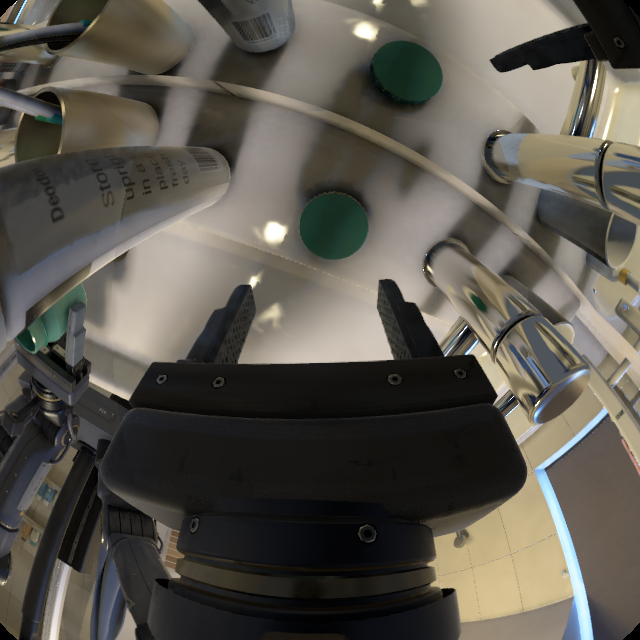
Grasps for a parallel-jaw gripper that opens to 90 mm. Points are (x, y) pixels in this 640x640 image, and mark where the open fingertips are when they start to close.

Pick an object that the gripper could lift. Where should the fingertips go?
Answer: [[288, 233], [377, 216]]

